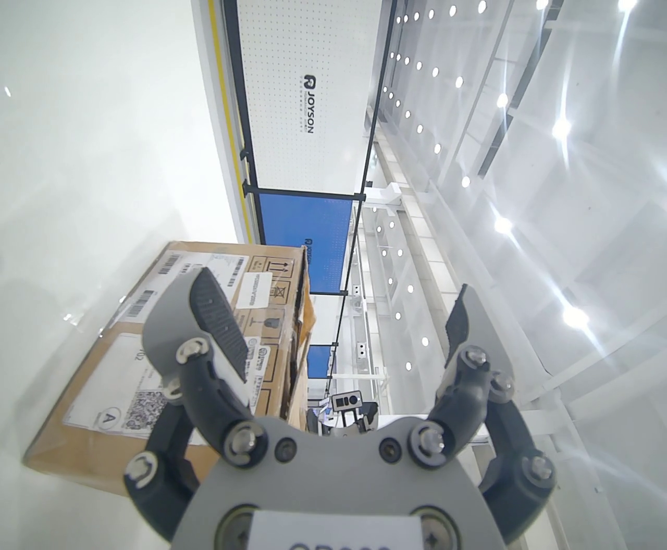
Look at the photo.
How far would I have to move to get from point column 559, row 382 to point column 135, row 272 in a straight line, in feet?
17.9
From the camera's point of view, is point column 600, row 255 more than 21 feet away? Yes or no?
no
Please identify which of point column 72, row 283 and point column 443, row 494 is nearest the camera.
point column 443, row 494
Depth of point column 265, row 229 from the viewer, in feet?
8.9
closest to cam between point column 135, row 272 and point column 559, row 382?
point column 135, row 272
depth from camera for point column 573, row 494
Answer in feet.
10.5
Distance of point column 573, row 494 relative to point column 72, row 283, in feet?
18.8
